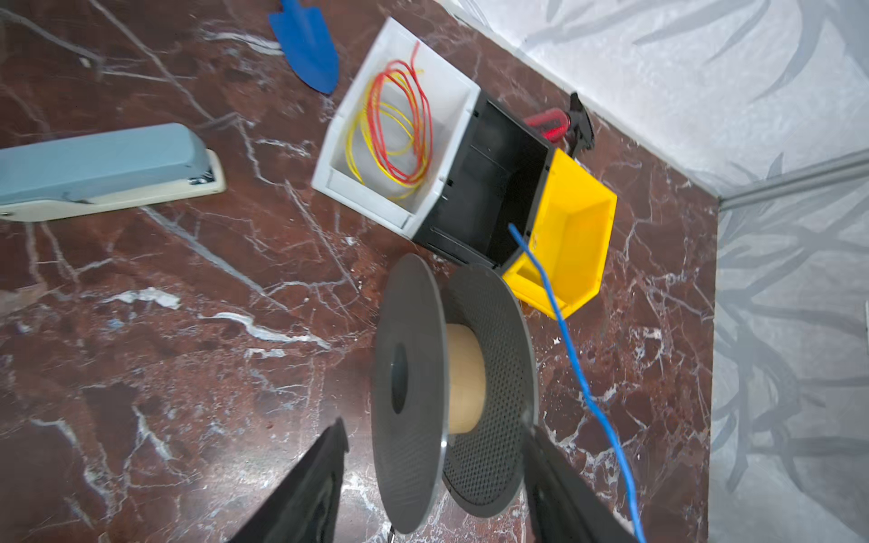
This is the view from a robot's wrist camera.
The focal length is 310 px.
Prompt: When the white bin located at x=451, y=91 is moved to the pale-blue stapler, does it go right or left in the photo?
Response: left

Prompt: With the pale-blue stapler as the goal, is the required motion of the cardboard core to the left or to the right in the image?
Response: left

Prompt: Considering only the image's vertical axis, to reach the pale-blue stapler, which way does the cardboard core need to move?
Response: up

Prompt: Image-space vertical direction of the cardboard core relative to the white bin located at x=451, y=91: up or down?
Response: down

